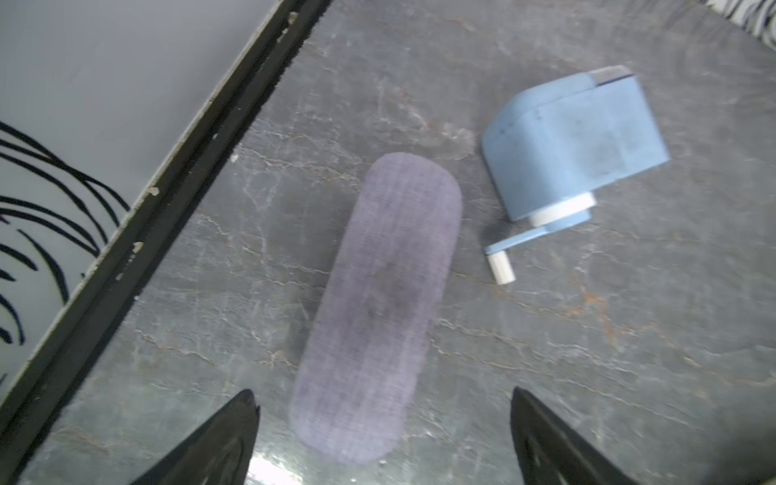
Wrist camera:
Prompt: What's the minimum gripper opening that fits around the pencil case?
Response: 2.3 inches

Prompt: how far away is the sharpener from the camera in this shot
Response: 5.8 inches

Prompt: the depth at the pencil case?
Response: 5.5 inches

